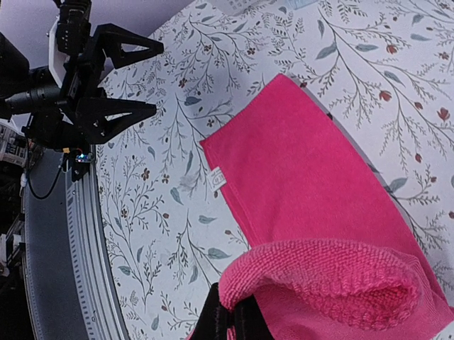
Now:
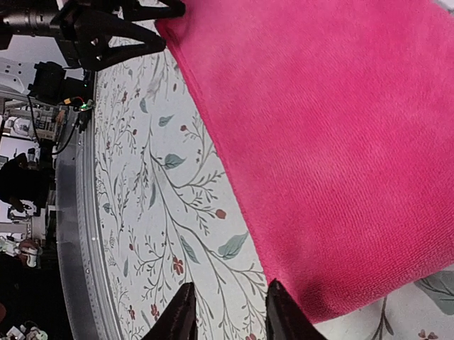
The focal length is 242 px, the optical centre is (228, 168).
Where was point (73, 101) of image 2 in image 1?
[72, 151]
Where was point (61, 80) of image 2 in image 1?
[58, 124]
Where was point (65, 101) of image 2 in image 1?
[64, 150]
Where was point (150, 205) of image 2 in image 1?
[191, 280]
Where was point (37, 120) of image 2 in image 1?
[9, 144]
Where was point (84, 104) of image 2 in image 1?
[81, 155]
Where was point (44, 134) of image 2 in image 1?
[14, 160]
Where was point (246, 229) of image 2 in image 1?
hidden
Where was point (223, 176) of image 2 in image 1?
hidden
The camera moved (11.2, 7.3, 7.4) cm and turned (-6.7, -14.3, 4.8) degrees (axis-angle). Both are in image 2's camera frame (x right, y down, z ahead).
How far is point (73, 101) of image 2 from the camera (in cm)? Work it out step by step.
Same point in image 1: (72, 151)
Lens distortion: too large to triangulate
Estimated depth: about 44.3 cm
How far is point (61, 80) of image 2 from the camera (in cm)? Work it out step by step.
Same point in image 1: (58, 124)
Lens distortion: too large to triangulate
Estimated depth: about 42.3 cm
